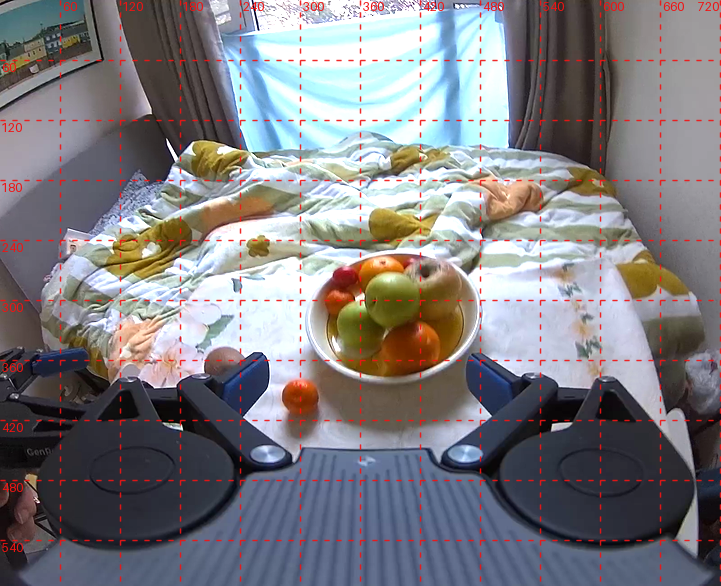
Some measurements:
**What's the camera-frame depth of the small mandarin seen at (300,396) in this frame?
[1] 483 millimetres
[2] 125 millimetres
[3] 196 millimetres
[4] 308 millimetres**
4

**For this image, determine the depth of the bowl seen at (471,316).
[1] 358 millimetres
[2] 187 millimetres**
1

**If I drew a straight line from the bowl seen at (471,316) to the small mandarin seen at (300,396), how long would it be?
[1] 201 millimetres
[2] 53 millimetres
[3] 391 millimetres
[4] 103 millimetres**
1

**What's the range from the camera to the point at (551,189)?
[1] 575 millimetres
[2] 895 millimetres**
2

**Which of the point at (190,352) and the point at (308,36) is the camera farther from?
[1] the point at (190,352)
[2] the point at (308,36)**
2

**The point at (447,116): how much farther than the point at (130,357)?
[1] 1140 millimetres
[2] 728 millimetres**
2

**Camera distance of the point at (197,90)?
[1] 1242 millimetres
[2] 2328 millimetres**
1

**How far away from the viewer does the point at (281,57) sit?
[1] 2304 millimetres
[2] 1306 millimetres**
2

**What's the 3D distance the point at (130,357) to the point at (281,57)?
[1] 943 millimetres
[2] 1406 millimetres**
2

